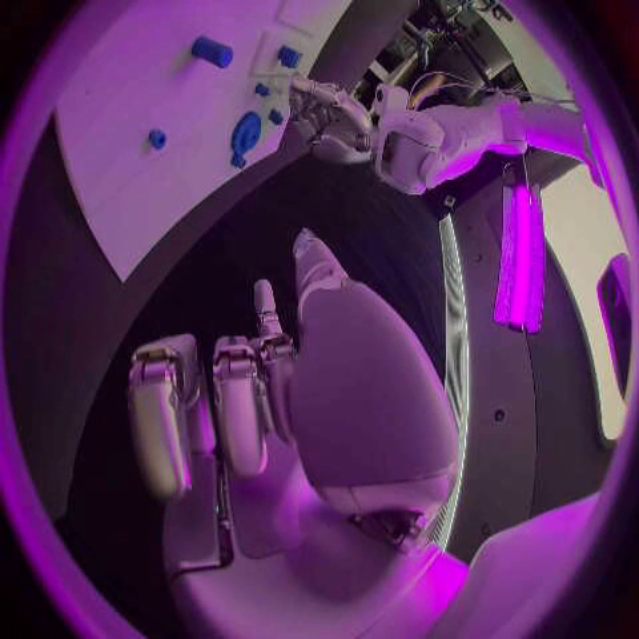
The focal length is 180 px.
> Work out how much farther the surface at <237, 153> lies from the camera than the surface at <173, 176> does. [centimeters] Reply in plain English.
By about 7.6 centimetres.
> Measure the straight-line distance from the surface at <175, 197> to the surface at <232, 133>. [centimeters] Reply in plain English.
Somewhere around 11.3 centimetres.
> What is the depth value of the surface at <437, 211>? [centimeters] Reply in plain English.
About 200.9 centimetres from the camera.
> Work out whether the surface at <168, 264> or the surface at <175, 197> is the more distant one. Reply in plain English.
The surface at <168, 264> is the farther one.
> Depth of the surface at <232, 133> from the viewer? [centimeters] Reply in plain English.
Roughly 19.8 centimetres.
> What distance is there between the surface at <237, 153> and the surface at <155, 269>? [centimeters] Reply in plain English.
They're about 20.4 centimetres apart.
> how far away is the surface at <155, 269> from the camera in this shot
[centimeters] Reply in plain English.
Around 22.5 centimetres.
